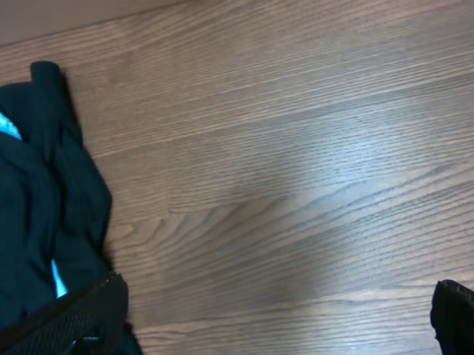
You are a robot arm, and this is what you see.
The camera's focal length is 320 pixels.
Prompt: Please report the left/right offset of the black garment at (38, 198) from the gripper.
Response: Left 10.5 inches.

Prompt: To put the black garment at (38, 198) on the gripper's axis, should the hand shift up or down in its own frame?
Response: Down.

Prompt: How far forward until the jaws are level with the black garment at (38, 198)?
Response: 9.1 inches.

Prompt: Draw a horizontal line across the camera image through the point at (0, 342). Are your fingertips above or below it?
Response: Above.

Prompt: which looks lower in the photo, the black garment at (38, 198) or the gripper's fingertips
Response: The gripper's fingertips.

